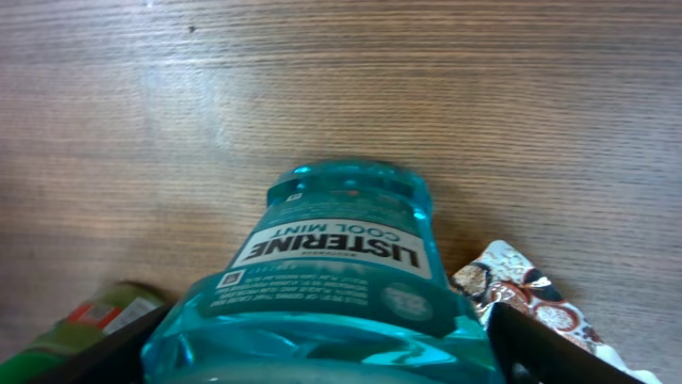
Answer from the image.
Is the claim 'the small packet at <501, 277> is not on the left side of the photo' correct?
Yes
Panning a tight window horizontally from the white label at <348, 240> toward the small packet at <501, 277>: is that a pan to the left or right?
Right
